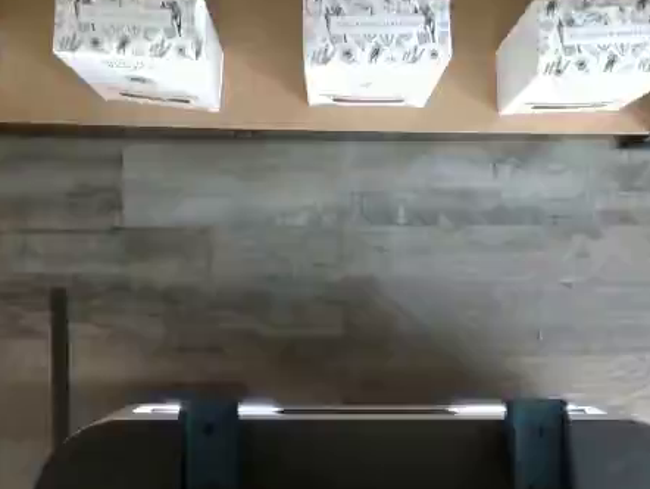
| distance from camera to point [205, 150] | 100.5 centimeters |
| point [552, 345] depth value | 99.0 centimeters |
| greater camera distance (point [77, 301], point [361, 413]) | Point [77, 301] |
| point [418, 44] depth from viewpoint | 75.2 centimeters |
